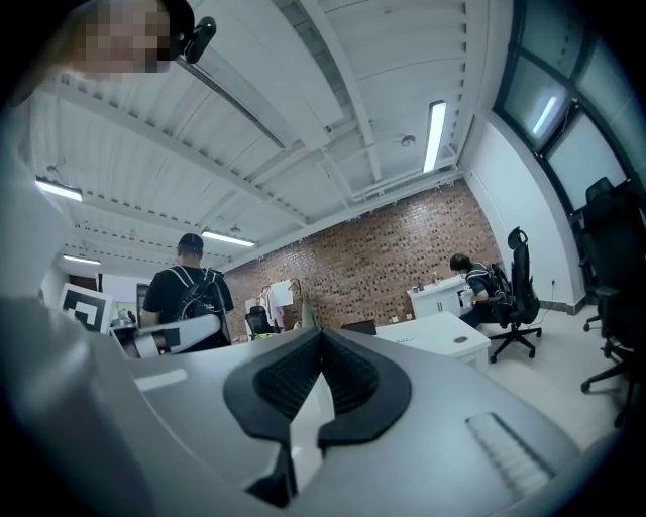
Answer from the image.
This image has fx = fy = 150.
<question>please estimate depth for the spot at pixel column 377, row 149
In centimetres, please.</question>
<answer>188 cm</answer>
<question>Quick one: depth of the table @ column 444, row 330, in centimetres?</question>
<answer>59 cm</answer>
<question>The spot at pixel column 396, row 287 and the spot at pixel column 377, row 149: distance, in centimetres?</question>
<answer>217 cm</answer>
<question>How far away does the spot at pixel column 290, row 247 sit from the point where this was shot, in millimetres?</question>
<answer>3460 mm</answer>
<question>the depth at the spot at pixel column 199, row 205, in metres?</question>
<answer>2.07 m</answer>
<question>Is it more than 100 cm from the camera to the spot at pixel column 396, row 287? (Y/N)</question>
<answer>Y</answer>
